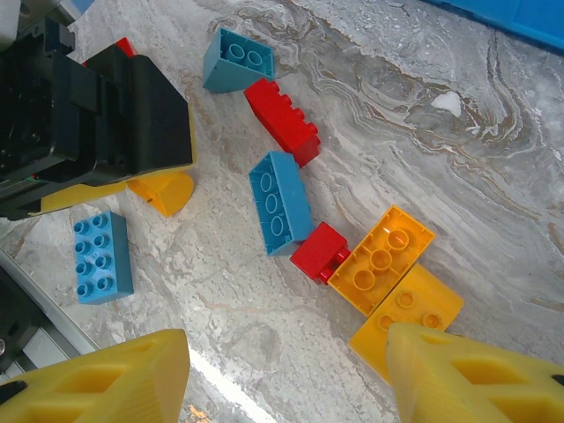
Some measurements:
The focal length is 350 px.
Operator: Would the centre of the photo get closer to the blue container bin seen at (538, 19) if the blue container bin seen at (538, 19) were nudged slightly leftward?
(1) no
(2) yes
Robot: 2
Operator: To move the blue container bin seen at (538, 19) to the centre of the picture, should it be slid left or right?
(1) left
(2) right
Robot: 1
